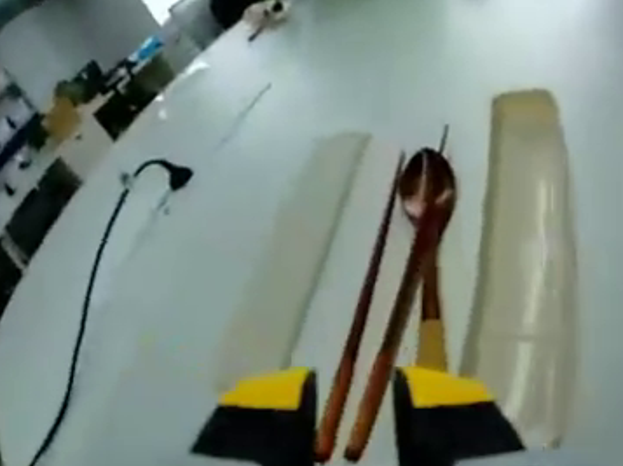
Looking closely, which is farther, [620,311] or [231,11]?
[231,11]

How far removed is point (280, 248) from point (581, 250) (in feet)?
0.706

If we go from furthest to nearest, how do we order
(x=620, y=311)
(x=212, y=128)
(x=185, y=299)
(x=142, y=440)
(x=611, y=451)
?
(x=212, y=128), (x=185, y=299), (x=142, y=440), (x=620, y=311), (x=611, y=451)

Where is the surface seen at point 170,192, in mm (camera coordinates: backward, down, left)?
(-472, -52, 194)

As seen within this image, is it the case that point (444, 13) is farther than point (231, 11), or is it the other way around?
point (231, 11)

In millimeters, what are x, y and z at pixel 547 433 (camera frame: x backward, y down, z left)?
(-122, 95, -103)

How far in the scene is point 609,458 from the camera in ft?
0.319

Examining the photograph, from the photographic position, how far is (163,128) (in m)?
0.705

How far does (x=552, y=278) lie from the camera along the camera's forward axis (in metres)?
0.164

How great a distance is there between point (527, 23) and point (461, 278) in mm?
345

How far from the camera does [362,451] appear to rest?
0.537 ft

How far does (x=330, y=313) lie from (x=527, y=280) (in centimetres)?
12.2

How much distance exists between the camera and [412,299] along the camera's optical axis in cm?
20.5

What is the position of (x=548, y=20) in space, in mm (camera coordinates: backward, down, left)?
(-311, -253, -276)

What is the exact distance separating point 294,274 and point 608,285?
0.206 m

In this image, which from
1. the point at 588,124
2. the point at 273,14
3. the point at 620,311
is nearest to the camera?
the point at 620,311

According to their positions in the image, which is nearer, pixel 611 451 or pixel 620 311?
pixel 611 451

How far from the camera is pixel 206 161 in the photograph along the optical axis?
1.546ft

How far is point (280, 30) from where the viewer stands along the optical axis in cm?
77.0

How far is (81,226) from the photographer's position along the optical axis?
62.2cm

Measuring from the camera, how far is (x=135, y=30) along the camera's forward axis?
3.480m

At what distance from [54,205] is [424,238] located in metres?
4.542

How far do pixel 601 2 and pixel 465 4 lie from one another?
20.9 cm
